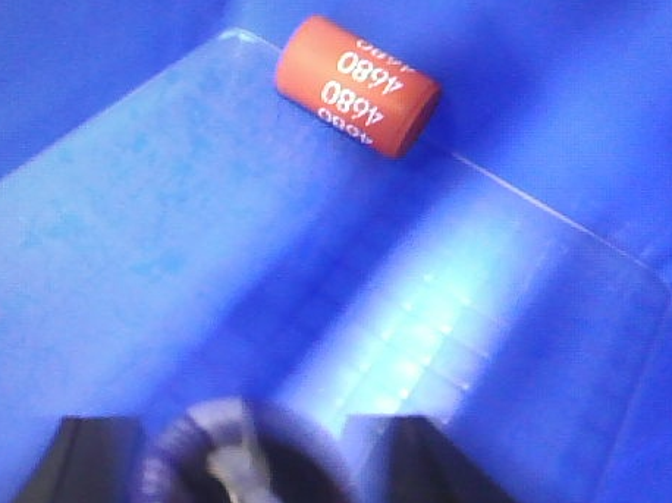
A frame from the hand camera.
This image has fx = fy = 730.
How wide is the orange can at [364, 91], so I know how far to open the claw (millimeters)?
47

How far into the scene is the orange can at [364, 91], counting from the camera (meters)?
0.387

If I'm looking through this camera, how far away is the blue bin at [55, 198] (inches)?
13.4

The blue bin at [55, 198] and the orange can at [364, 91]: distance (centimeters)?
17.1

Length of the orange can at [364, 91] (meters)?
0.085

